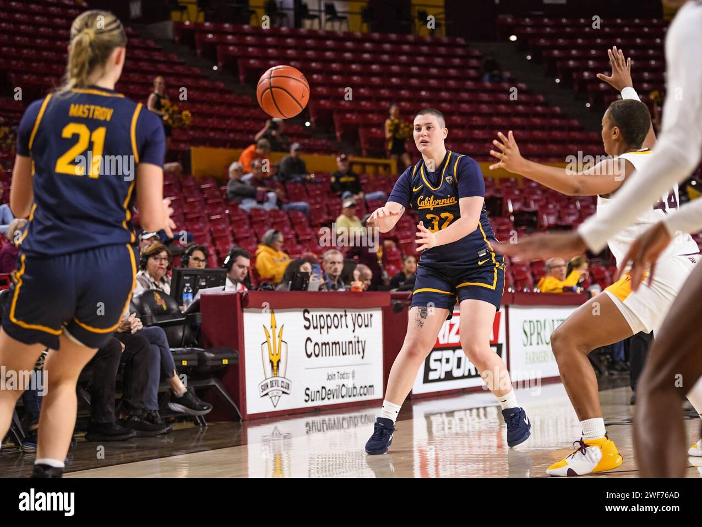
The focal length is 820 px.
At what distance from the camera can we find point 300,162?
15529 millimetres

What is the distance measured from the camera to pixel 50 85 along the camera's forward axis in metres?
16.4

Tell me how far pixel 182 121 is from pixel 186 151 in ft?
2.05

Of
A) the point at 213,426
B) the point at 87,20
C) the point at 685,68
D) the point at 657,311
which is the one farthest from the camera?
the point at 213,426

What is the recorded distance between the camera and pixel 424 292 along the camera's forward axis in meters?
5.52

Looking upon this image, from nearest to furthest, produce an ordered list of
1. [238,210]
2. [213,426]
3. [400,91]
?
[213,426]
[238,210]
[400,91]

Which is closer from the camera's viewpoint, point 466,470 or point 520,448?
point 466,470

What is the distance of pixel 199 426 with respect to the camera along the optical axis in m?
7.35

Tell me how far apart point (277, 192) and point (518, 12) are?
19.2 metres

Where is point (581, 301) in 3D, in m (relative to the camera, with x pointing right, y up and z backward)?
(3.33, -0.55, -11.91)

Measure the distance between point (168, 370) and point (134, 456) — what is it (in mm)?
1383

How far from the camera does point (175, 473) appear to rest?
483cm

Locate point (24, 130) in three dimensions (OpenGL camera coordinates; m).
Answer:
(-1.29, 0.52, -3.24)

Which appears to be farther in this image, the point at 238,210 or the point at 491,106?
the point at 491,106

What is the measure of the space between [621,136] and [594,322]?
1.01m

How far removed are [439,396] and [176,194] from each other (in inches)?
221

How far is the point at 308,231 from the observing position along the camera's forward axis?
43.2 ft

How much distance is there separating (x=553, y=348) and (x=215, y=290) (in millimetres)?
4268

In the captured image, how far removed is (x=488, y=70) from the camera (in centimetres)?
2621

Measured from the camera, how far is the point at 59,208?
3158 mm

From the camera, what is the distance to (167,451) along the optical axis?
19.1 ft

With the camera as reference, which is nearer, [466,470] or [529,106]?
[466,470]

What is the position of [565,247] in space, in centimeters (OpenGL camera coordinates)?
(62, 5, -237)
